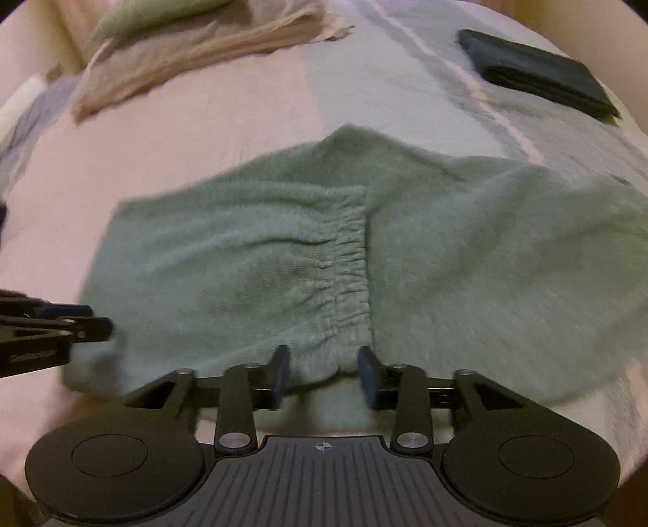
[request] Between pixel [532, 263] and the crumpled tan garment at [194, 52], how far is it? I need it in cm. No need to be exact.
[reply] 71 cm
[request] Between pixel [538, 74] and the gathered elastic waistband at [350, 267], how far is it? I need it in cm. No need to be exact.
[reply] 52 cm
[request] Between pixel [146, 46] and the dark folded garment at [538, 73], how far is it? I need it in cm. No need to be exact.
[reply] 84 cm
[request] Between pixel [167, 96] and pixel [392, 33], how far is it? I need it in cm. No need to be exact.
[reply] 47 cm
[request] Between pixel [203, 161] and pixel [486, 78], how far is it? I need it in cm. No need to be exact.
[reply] 45 cm
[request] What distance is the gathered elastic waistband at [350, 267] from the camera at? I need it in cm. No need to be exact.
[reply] Roughly 17 cm from the viewpoint.
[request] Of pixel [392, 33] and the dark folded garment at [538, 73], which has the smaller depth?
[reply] The dark folded garment at [538, 73], it seems.
